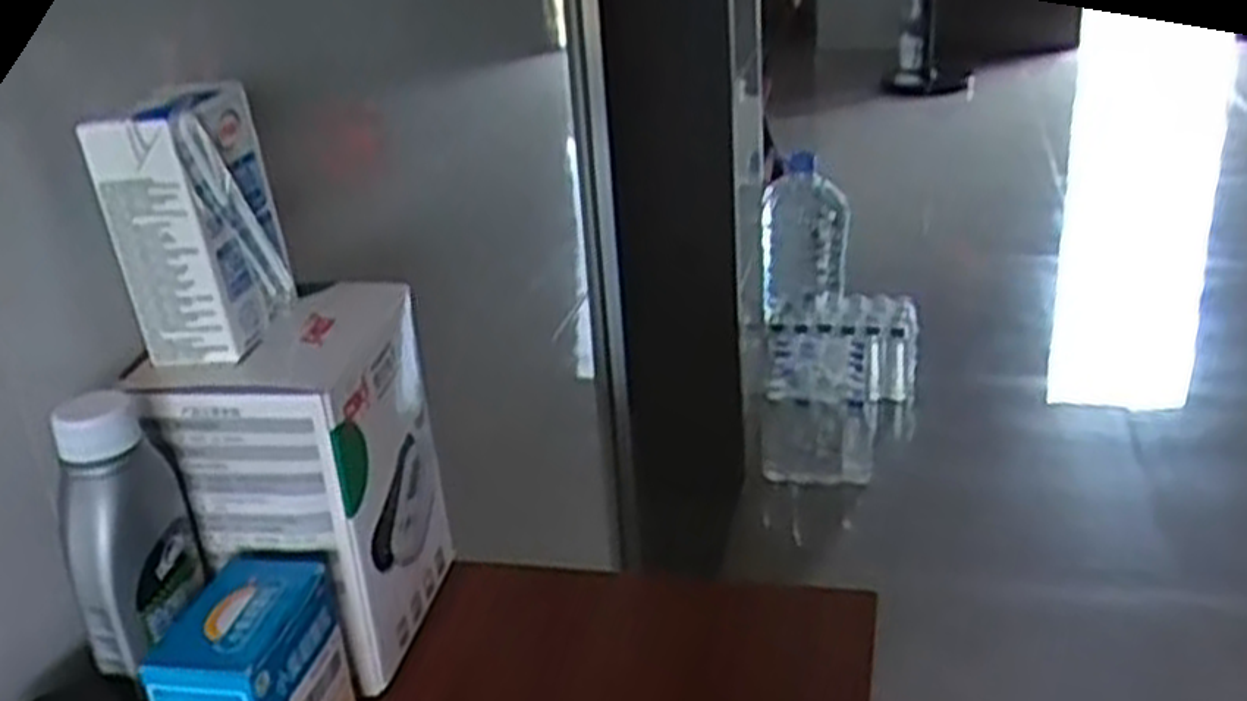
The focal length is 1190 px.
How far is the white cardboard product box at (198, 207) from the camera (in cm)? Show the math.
Edge pixels: (153, 95), (239, 361)
Real size ≈ 12.2 cm
Size in pixels = √((239 - 153)² + (361 - 95)²) = 280 px
Depth = focal length × real size / size in pixels = 1190 × 12.2 / 280 = 51.9 cm
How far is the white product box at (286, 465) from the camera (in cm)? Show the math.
Edge pixels: (264, 335), (399, 665)
Real size ≈ 17.2 cm
Size in pixels = √((399 - 264)² + (665 - 335)²) = 357 px
Depth = focal length × real size / size in pixels = 1190 × 17.2 / 357 = 57.3 cm
